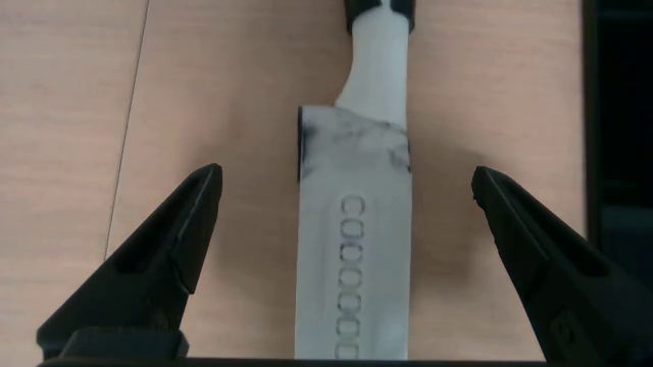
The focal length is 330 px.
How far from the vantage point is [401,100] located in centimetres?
15.0

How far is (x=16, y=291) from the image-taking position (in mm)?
151

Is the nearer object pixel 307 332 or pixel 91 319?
pixel 91 319

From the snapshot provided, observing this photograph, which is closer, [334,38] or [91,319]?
[91,319]

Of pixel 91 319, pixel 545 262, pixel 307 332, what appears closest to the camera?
pixel 91 319

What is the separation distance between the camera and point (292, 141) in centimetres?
16.1

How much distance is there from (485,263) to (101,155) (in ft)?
0.618

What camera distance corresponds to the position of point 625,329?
0.068 m

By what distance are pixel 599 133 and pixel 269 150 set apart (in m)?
0.158

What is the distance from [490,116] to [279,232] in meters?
0.116

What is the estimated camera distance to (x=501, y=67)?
166mm

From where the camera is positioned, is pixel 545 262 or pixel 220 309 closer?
pixel 545 262

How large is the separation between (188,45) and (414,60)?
116mm

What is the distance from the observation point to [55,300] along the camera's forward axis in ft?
0.492

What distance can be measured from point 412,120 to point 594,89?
91mm

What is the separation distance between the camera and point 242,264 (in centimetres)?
15.2

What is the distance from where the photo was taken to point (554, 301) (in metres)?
0.087

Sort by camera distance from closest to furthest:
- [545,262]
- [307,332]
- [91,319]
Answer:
[91,319]
[545,262]
[307,332]

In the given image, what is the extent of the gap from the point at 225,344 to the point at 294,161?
87mm

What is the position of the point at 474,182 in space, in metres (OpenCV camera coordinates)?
(0.064, 0.001, 0.141)

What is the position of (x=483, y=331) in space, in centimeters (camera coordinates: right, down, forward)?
(6.9, 6.6, 14.5)

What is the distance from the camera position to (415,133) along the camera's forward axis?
0.526 ft

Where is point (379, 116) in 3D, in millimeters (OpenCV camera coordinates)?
(23, -28, 145)
